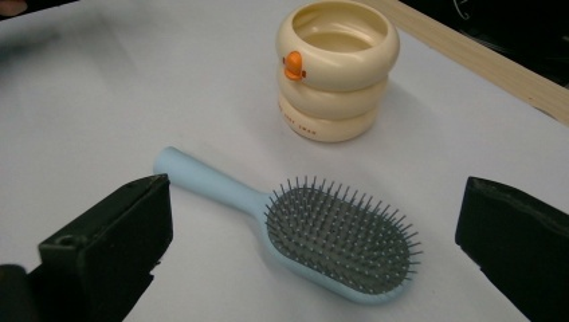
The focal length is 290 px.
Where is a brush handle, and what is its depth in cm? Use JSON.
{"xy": [192, 175], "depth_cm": 25.2}
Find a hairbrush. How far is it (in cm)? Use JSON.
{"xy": [338, 239], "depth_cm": 20.9}
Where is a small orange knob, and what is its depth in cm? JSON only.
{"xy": [295, 73], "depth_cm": 22.9}
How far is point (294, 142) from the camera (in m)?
0.293
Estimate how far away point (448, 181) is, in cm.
26.6
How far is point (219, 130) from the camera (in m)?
0.304
